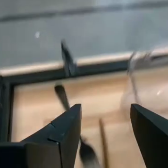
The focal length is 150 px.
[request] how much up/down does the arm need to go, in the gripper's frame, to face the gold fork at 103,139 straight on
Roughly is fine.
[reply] Down: 11 centimeters.
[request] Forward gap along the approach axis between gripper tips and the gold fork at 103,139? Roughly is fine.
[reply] 10 centimeters.
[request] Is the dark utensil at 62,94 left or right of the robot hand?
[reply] Left.
